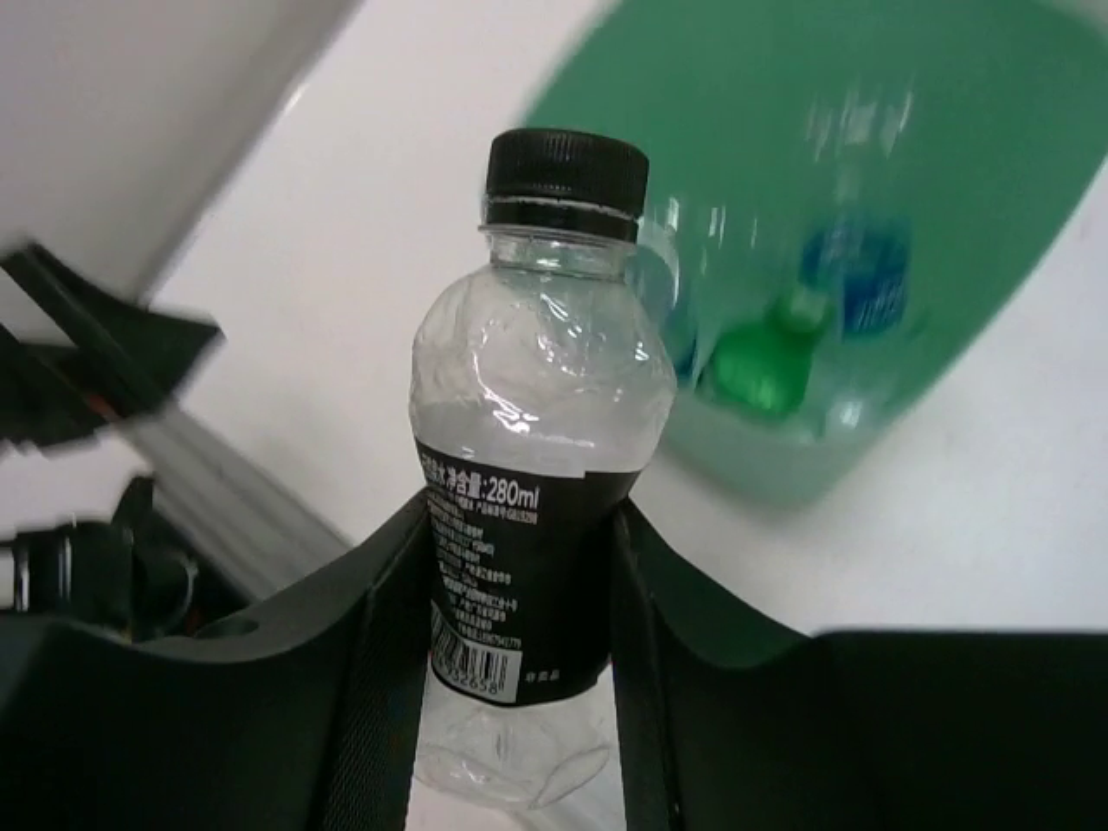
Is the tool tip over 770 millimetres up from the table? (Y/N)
N
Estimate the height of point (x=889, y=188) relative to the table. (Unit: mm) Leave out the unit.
149
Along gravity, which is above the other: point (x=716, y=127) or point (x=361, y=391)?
point (x=716, y=127)
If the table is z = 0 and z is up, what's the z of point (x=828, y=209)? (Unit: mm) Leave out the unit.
116
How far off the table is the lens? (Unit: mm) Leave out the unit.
498
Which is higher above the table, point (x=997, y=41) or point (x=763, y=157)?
point (x=997, y=41)
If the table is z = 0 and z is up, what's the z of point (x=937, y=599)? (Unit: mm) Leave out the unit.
0
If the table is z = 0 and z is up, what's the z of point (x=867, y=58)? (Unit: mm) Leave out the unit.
222
